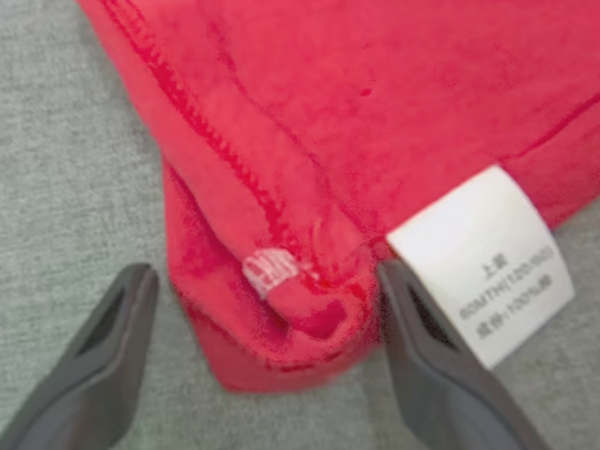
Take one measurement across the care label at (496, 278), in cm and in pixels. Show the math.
True size ≈ 2.9 cm
Edge pixels: (442, 197), (534, 334)
Size in the image = √((534 − 442)² + (334 − 197)²) = 165 px
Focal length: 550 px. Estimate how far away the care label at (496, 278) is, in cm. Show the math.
Depth = focal length × true size / size in the image = 550 × 2.9 / 165 = 9.7 cm
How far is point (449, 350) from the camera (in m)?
0.078
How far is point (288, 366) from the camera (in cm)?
9.2
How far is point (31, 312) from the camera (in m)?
0.102
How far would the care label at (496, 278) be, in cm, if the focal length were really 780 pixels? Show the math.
Depth = focal length × true size / size in the image = 780 × 2.9 / 165 = 13.7 cm
